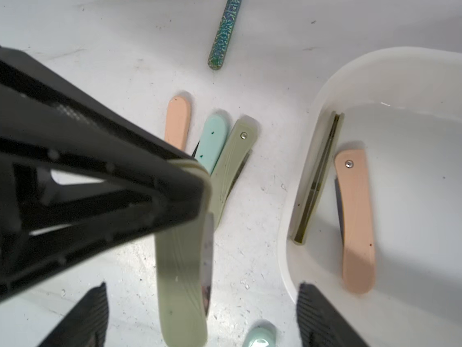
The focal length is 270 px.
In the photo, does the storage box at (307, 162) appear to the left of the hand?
No
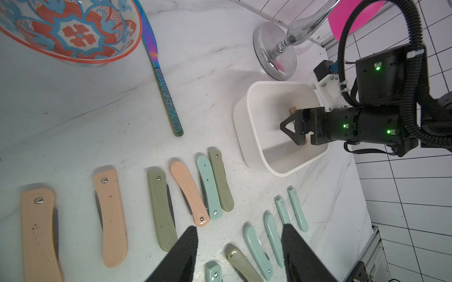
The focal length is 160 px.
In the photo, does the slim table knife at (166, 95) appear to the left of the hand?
Yes
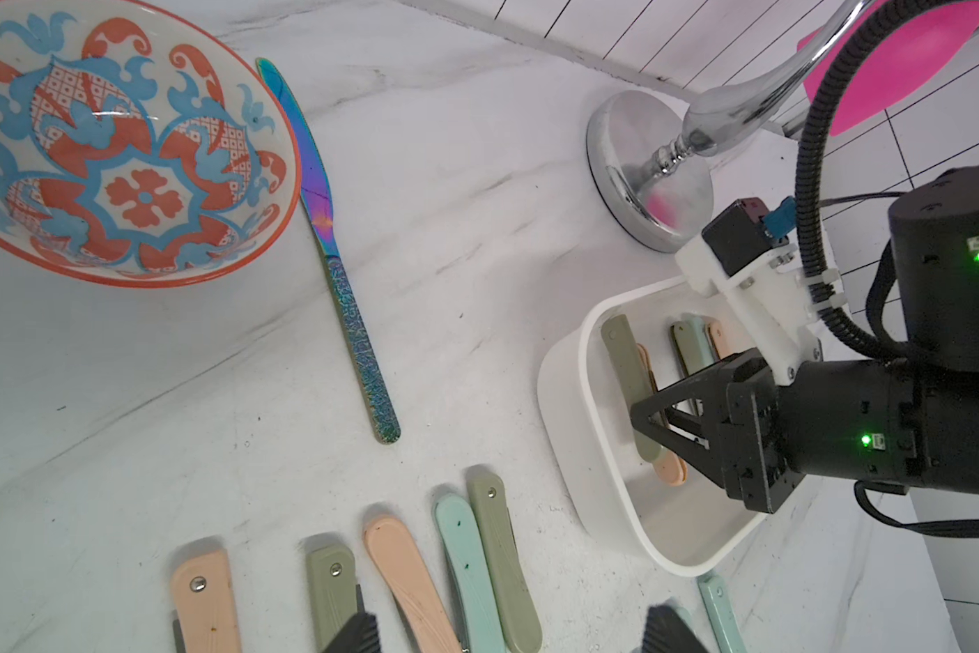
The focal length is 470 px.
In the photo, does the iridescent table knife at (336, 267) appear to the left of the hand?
Yes
